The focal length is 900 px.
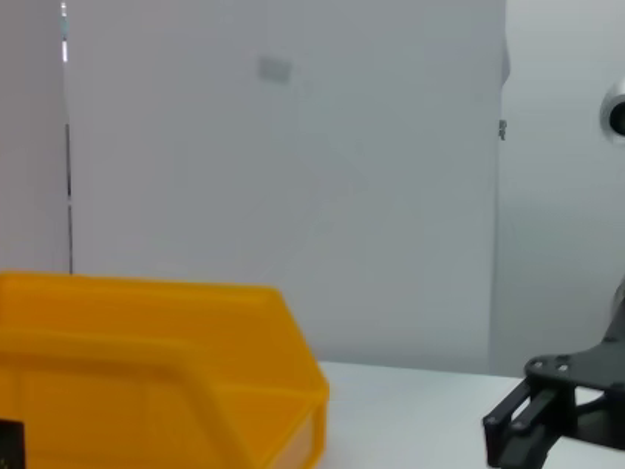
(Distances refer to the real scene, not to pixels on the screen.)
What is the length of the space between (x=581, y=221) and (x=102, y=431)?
8.004ft

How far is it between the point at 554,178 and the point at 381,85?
2.003 m

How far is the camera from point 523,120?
2.677 metres

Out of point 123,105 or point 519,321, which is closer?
point 123,105

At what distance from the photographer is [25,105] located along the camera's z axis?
777 millimetres

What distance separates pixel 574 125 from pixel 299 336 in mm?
2292

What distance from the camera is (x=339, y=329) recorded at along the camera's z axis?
2.711 ft

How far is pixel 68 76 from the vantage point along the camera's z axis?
0.841 metres

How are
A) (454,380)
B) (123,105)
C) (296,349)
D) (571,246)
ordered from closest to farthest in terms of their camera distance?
(296,349)
(454,380)
(123,105)
(571,246)

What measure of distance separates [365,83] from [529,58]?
1.986m

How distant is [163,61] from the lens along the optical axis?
823mm

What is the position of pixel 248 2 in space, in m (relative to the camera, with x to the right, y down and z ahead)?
(-0.056, -0.204, 0.801)

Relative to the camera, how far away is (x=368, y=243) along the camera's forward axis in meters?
0.810

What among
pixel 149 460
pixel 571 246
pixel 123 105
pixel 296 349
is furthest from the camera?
pixel 571 246

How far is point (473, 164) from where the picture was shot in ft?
2.570

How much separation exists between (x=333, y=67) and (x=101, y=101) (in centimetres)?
21.9

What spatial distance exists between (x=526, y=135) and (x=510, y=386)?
6.715 feet

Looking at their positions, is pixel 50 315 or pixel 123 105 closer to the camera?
pixel 50 315

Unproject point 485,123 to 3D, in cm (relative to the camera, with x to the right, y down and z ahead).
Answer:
(14.8, -9.5, 77.7)

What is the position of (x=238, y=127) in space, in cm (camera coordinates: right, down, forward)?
(-6.7, -9.6, 81.8)

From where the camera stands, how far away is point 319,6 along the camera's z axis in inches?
31.09

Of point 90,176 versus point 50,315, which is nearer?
point 50,315

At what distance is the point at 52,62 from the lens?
0.816 meters
